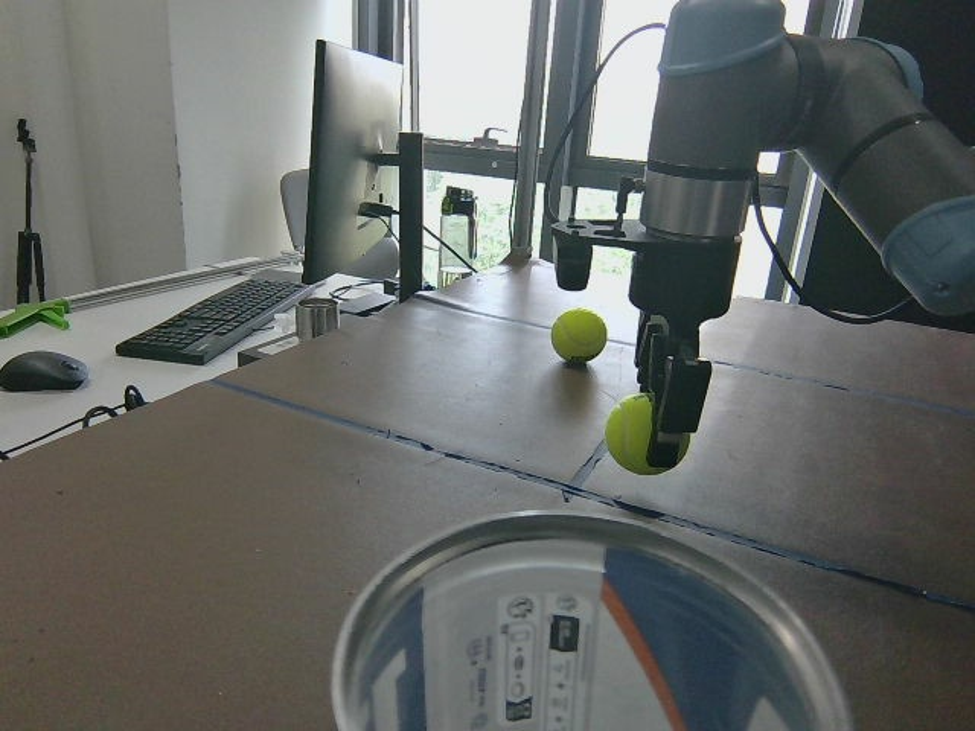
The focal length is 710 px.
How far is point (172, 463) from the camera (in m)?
0.574
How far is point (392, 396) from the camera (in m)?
0.730
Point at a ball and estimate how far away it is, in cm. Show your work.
Position in the image: (576, 328)
Endpoints: (553, 347), (604, 322)
Size in the image = √((604 − 553)² + (347 − 322)²) = 57 px
True size ≈ 6.6 cm
Depth = focal length × true size ÷ size in the image = 710 × 6.6 ÷ 57 = 82.2 cm
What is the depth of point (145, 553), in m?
0.462
